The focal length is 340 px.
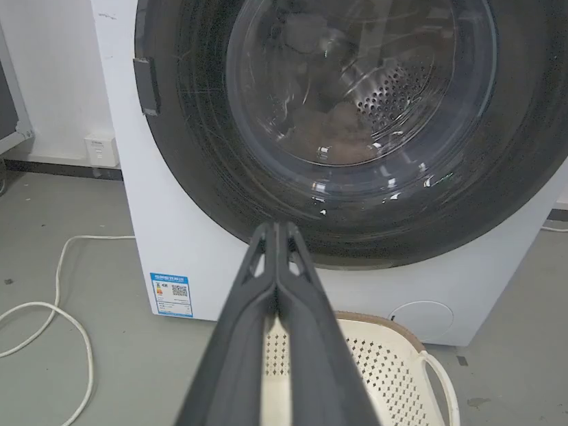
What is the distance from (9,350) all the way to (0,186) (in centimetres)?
66.4

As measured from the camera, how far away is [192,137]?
413mm

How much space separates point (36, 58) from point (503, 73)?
3.804ft

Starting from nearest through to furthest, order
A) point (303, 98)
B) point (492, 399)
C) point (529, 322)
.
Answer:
point (303, 98), point (492, 399), point (529, 322)

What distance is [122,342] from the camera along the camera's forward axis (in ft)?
2.056

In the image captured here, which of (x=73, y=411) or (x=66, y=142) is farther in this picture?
(x=66, y=142)

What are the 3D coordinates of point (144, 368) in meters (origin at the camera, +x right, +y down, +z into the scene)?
(-0.247, 0.277, 0.585)

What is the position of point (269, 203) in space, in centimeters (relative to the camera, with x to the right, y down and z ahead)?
(-2.0, -1.3, 45.7)

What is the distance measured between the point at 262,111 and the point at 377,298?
0.363 metres

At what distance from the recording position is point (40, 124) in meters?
1.050

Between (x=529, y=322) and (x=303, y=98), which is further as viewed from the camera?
(x=529, y=322)

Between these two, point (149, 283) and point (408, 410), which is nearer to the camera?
point (408, 410)

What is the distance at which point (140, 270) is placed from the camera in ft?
2.586

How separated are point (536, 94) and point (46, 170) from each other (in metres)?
1.350

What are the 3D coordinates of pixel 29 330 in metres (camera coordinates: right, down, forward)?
(-0.497, 0.230, 0.634)

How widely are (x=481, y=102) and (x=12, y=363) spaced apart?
0.840 meters

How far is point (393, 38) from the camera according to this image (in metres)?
0.393

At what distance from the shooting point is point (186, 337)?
0.641 meters

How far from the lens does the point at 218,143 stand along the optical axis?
42.4 cm

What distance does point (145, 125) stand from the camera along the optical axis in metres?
0.432

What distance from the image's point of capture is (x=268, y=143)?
0.465 metres

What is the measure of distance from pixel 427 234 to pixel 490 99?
17.5cm

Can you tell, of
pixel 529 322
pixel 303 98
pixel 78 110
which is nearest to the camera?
pixel 303 98
